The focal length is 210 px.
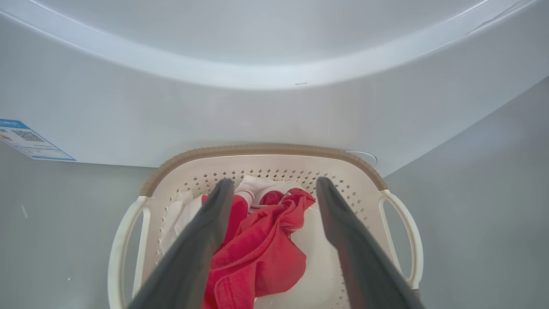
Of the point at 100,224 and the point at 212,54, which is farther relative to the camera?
the point at 100,224

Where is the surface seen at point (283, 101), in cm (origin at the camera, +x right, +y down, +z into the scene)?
(0.9, -4.8, 20.3)

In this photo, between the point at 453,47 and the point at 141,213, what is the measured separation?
1.031 feet

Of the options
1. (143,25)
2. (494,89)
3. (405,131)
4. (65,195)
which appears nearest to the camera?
(143,25)

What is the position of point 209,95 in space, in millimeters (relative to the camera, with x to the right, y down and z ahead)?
(-60, -51, 194)

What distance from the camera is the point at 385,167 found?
0.352 meters

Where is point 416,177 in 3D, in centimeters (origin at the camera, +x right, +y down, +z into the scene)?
(32.0, 6.0, 46.4)

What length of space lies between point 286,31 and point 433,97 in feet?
0.500

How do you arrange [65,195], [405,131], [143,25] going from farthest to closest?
[65,195] → [405,131] → [143,25]

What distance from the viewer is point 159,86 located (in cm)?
18.3

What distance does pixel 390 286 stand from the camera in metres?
0.054

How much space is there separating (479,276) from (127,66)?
0.641 meters

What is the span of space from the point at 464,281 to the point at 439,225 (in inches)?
4.11

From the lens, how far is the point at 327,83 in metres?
0.186

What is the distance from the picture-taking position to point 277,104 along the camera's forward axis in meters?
0.208

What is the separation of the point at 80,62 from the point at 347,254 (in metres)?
0.219

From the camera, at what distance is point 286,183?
0.331 m

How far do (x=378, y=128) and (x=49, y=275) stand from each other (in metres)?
0.469

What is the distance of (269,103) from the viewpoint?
206mm

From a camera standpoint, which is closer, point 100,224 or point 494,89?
point 494,89

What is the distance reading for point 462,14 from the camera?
0.137 meters

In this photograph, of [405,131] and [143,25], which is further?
[405,131]

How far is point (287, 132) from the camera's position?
254 mm
